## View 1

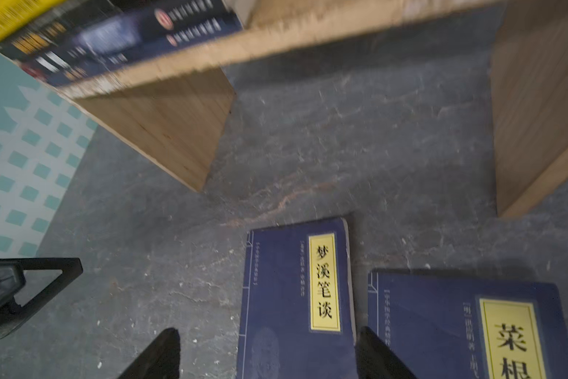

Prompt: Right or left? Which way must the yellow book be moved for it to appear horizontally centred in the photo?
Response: Right

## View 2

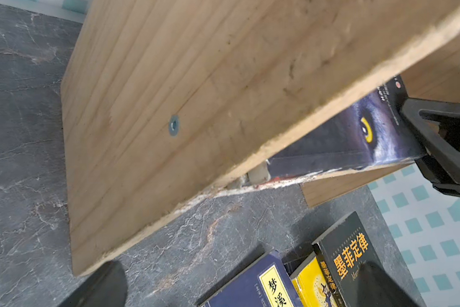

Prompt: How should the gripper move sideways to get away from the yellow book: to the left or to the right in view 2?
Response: Left

